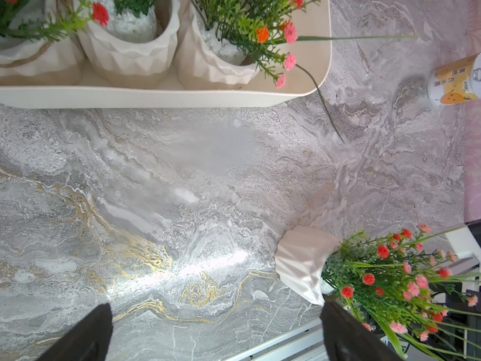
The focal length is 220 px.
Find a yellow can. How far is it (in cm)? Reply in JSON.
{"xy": [462, 81], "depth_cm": 38.7}
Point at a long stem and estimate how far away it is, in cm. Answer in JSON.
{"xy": [339, 137], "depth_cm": 36.0}
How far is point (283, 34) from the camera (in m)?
0.149
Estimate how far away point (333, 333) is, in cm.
8.8
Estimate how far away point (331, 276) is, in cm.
24.7
